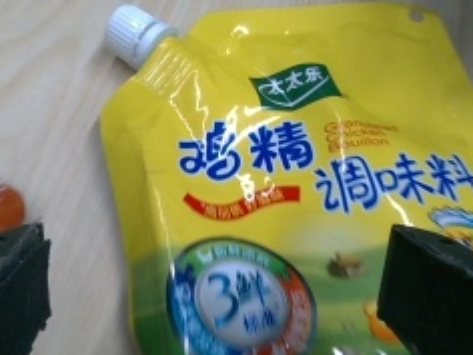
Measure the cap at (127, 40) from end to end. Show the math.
True size: about 2.0 cm
Opposite edges: (114, 54), (151, 17)
Size in pixels = sqrt((151 - 114)^2 + (54 - 17)^2) = 52 px
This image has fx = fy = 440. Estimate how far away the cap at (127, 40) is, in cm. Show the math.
Distance from the camera = focal length * true size / size in pixels = 440 * 2.0 / 52 = 16.9 cm
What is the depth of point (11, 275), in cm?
7.5
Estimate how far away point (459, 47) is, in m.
0.202
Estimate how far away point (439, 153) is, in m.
0.151
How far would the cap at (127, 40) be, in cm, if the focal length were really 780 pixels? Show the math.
Distance from the camera = focal length * true size / size in pixels = 780 * 2.0 / 52 = 30.0 cm
